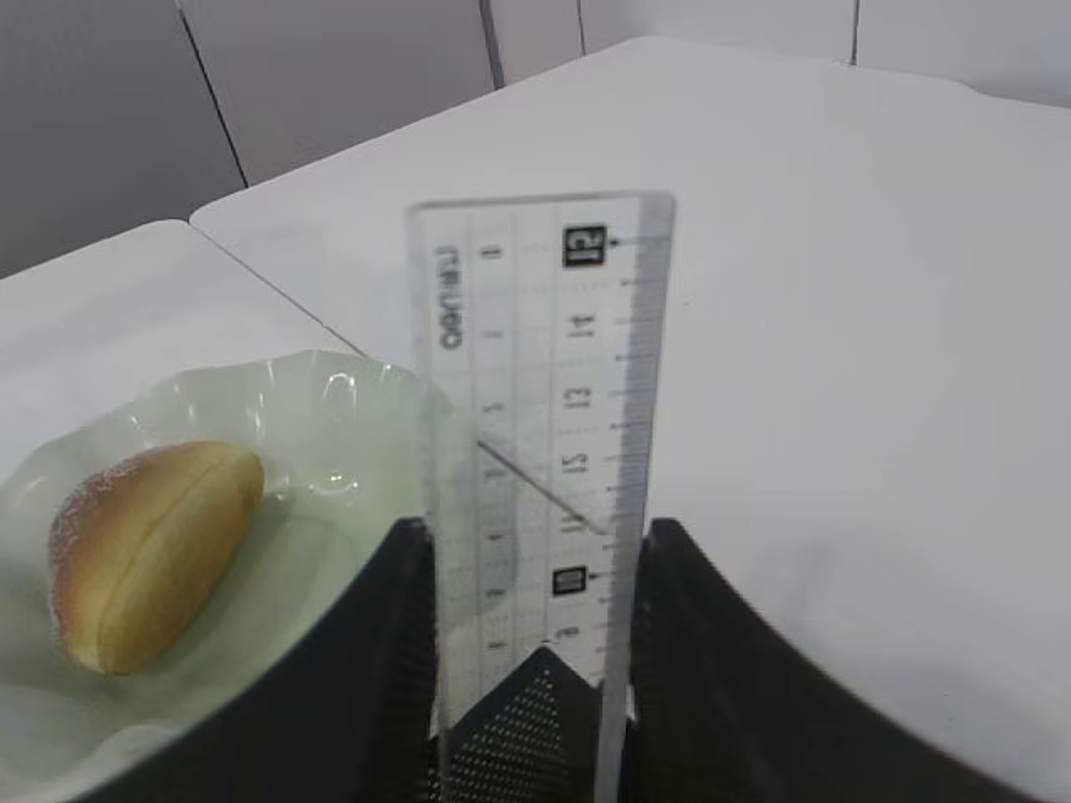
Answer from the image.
The estimated width of the bread is 7 centimeters.
The z-distance from the camera to the bread is 32 centimeters.
The true length of the bread, not its pixel size, is 10 centimeters.
